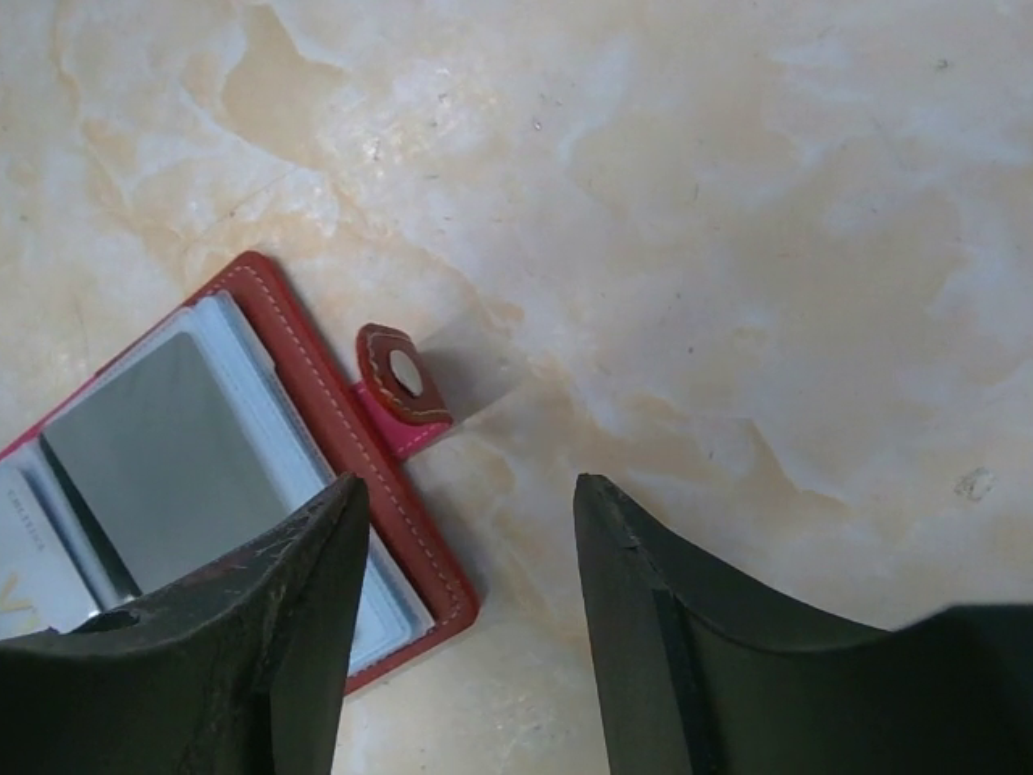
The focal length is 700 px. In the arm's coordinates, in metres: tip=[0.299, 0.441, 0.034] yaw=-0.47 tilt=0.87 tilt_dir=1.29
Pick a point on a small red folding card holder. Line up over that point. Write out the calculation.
Small red folding card holder: at (375, 431)
Where the gripper would land: (488, 479)
Gap right in the image ≈ -0.026 m
Gap up in the image ≈ 0.010 m
Image right, in the arm's axes = (cos(yaw), sin(yaw)) = (cos(-0.47), sin(-0.47)) = (0.892, -0.453)
Image up, in the arm's axes = (-sin(yaw), cos(yaw)) = (0.453, 0.892)
Move = gap right * image right + gap up * image up = -0.026 * (0.892, -0.453) + 0.010 * (0.453, 0.892) = (-0.019, 0.021) m
Target = tip + move = (0.299, 0.441) + (-0.019, 0.021) = (0.280, 0.462) m
Distance to move = sqrt((-0.019)^2 + 0.021^2) = 0.028 m
Already lined up (within 0.02 m)? 0.028 >= 0.02, so no
